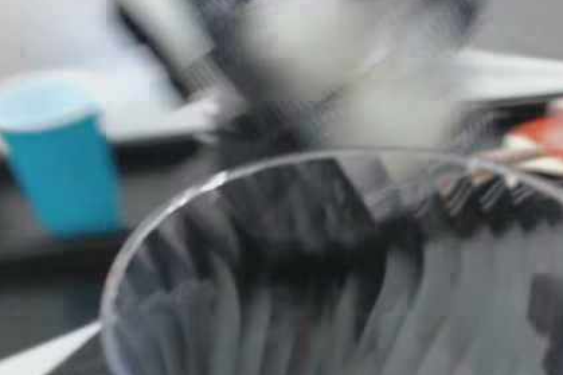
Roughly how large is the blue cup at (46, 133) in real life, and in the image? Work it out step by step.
Actual size ≈ 13.8 cm
Edge pixels: (22, 76), (88, 233)
Size in the image = √((88 - 22)² + (233 - 76)²) = 170 px
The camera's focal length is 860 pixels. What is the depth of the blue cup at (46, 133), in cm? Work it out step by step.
Depth = focal length · actual size / size in the image = 860 · 13.8 / 170 = 69.8 cm
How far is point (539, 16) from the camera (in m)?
0.924
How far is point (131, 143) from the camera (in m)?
0.823
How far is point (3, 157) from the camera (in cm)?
81.0
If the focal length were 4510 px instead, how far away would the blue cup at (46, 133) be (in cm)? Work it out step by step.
Depth = focal length · actual size / size in the image = 4510 · 13.8 / 170 = 366.1 cm
